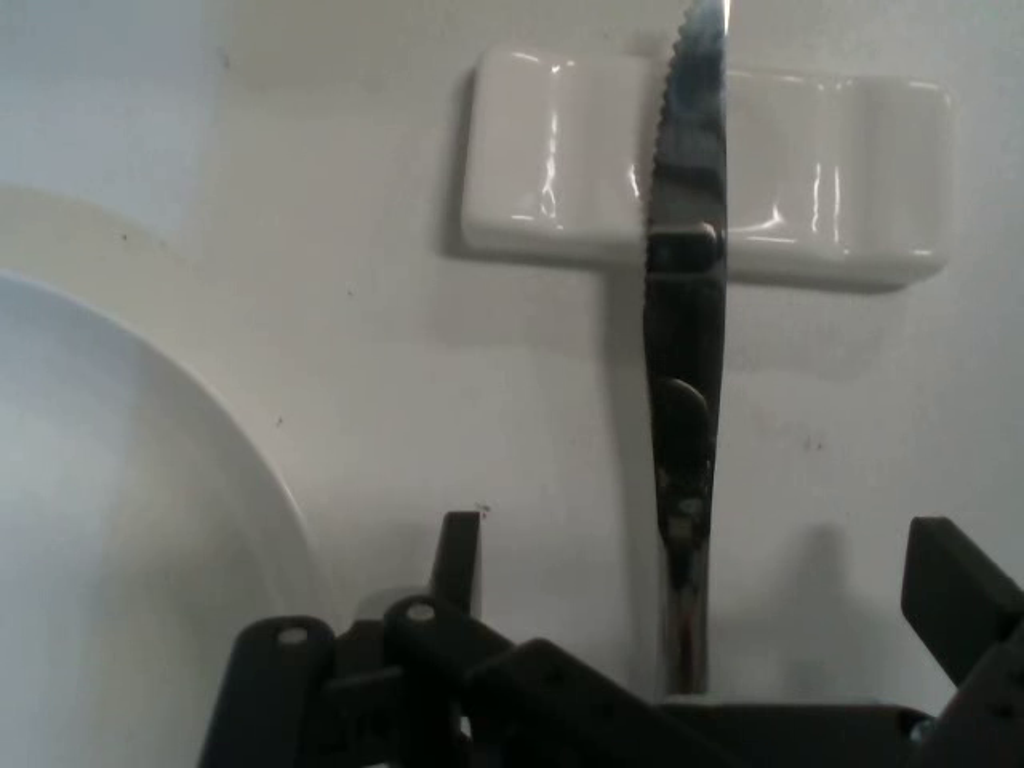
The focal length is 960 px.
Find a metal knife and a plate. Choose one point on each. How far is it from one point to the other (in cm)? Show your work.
Metal knife: pixel (684, 303), depth ≈ 20.9 cm
Plate: pixel (151, 532), depth ≈ 21.3 cm
Difference across the image ≈ 12.6 cm
Depth difference = 21.3 - 20.9 = 0.4 cm
Straight-line distance = sqrt(difference across the image^2 + depth difference^2) = sqrt(12.6^2 + 0.4^2) = 12.6 cm
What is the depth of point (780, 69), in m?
0.210
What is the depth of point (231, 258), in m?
0.222
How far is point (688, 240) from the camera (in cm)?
20.4
